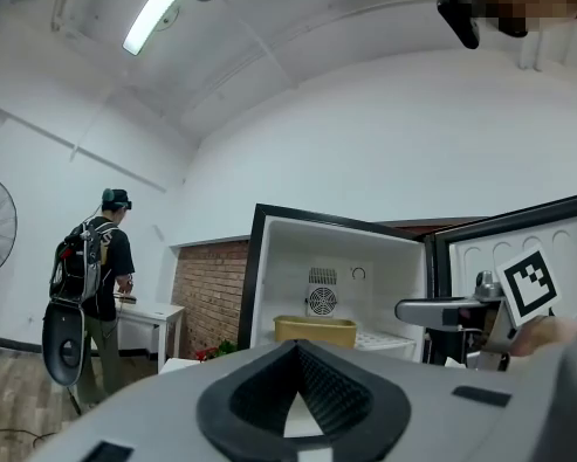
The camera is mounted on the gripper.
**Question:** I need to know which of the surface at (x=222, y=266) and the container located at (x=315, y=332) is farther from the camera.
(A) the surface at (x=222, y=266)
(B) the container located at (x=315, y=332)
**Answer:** (A)

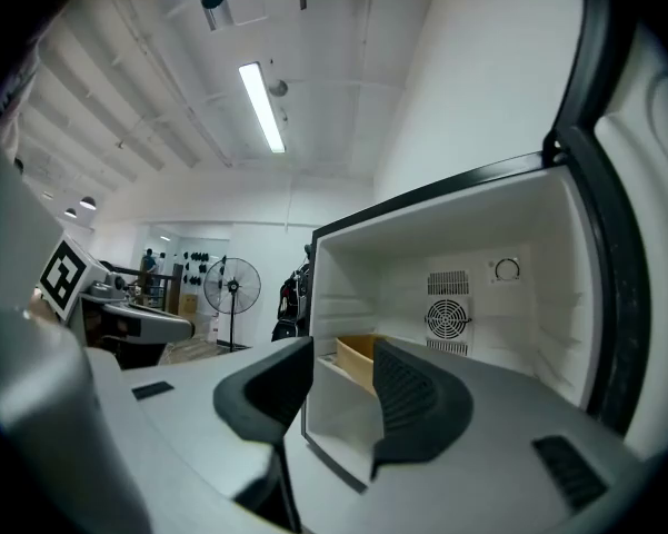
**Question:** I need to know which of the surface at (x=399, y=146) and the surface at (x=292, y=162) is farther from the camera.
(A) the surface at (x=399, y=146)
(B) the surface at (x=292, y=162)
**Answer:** (B)

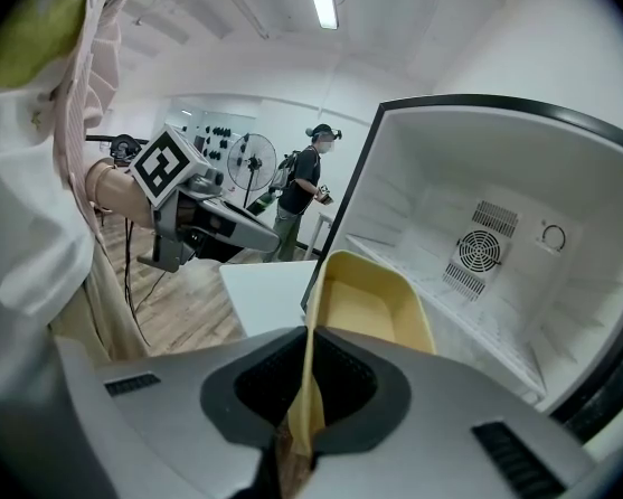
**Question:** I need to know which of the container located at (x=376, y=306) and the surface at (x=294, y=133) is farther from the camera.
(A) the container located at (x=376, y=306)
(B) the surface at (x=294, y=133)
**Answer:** (B)

